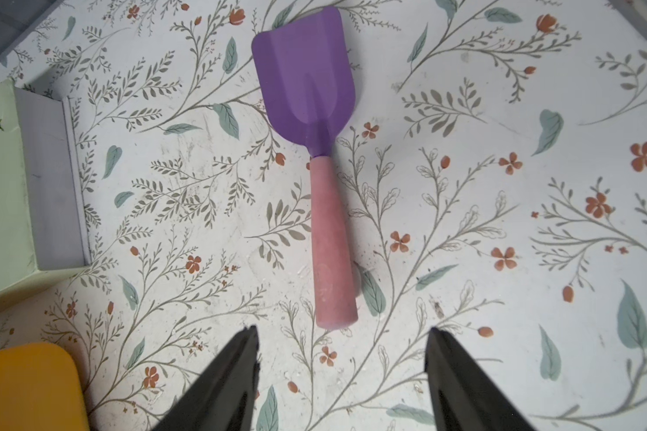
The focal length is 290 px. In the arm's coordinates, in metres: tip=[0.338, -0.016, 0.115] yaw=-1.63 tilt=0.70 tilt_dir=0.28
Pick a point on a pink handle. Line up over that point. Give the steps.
Pink handle: pixel (336, 314)
Where the gripper would land: (390, 293)
Offset right in the image: about -0.027 m
Offset up in the image: about -0.008 m
Image right, in the arm's axes = (cos(yaw), sin(yaw)) = (cos(-1.63), sin(-1.63)) = (-0.059, -0.998)
Image up, in the arm's axes = (-sin(yaw), cos(yaw)) = (0.998, -0.059)
Move = offset right * image right + offset up * image up = -0.027 * (-0.059, -0.998) + (-0.008) * (0.998, -0.059) = (-0.006, 0.027) m
Target = tip + move = (0.338, -0.016) + (-0.006, 0.027) = (0.332, 0.011) m
Distance to move = sqrt((-0.006)^2 + 0.027^2) = 0.028 m
Lined up before moving (within 0.02 m)? 0.028 >= 0.02, so no
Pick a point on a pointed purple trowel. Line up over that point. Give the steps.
Pointed purple trowel: pixel (301, 61)
Where the gripper would land: (390, 293)
Offset right in the image: about -0.059 m
Offset up in the image: about 0.153 m
Image right, in the arm's axes = (cos(yaw), sin(yaw)) = (cos(-1.63), sin(-1.63)) = (-0.059, -0.998)
Image up, in the arm's axes = (-sin(yaw), cos(yaw)) = (0.998, -0.059)
Move = offset right * image right + offset up * image up = -0.059 * (-0.059, -0.998) + 0.153 * (0.998, -0.059) = (0.156, 0.050) m
Target = tip + move = (0.338, -0.016) + (0.156, 0.050) = (0.494, 0.034) m
Distance to move = sqrt(0.156^2 + 0.050^2) = 0.164 m
Lined up before moving (within 0.02 m)? 0.164 >= 0.02, so no
